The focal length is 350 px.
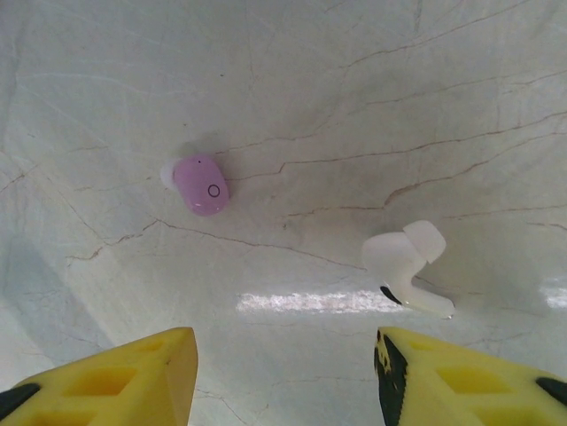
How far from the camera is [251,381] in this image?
5.82 inches

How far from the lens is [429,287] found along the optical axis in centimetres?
10.7

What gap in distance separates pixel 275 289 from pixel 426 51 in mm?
90

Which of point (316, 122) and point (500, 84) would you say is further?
point (316, 122)

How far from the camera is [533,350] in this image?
100 millimetres

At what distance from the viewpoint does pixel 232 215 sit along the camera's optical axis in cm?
12.7

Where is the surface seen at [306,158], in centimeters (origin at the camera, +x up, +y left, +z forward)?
(1.8, -0.8, 11.0)

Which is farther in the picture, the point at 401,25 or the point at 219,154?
the point at 219,154

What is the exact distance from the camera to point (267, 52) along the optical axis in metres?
0.105

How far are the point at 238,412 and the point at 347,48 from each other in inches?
6.03

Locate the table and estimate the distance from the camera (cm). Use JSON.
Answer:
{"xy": [354, 106], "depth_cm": 10.0}

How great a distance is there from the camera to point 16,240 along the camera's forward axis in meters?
0.187

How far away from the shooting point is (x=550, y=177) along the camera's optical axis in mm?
87

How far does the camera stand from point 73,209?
0.161 meters

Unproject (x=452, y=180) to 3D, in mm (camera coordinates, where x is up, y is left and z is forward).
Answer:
(9, -48, 95)

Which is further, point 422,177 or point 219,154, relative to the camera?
point 219,154

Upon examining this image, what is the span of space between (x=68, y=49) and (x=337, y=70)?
10.8 cm

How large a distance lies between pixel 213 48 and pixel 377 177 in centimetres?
6.7
